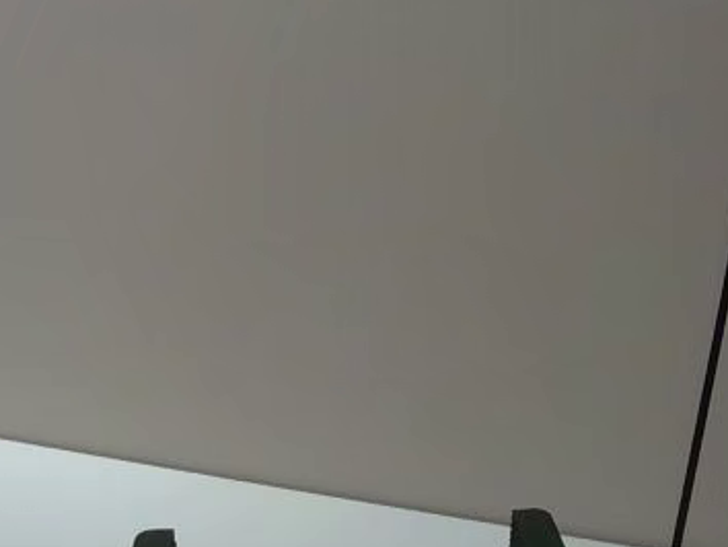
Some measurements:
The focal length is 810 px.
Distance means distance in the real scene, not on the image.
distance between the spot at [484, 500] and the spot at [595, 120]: 21.0 centimeters
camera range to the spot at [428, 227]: 40.2 centimeters
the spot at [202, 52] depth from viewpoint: 40.2 centimeters
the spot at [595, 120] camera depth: 36.9 centimeters
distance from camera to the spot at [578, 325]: 40.0 centimeters
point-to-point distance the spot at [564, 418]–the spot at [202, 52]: 25.9 centimeters
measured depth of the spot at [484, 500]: 44.2 centimeters
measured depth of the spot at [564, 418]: 41.6 centimeters
